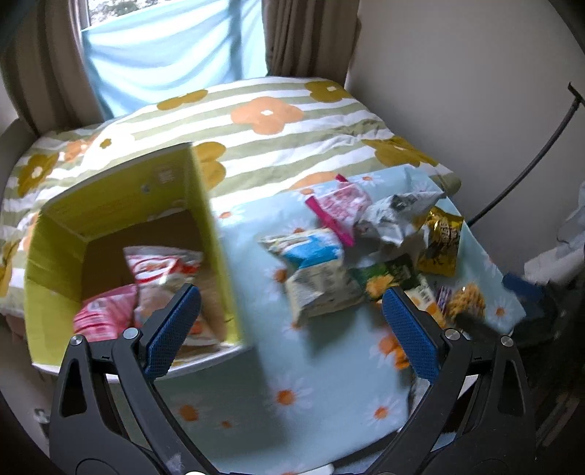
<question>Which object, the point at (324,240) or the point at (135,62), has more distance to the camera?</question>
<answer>the point at (135,62)</answer>
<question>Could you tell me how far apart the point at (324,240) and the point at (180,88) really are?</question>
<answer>140.4 cm</answer>
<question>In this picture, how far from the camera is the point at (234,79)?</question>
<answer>120.3 cm</answer>
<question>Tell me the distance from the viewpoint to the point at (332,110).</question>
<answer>89.0 cm</answer>
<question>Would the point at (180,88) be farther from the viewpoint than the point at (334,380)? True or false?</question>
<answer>true</answer>
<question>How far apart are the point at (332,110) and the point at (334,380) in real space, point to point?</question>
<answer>96.9 cm</answer>
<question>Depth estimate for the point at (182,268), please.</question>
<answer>23.0 cm</answer>
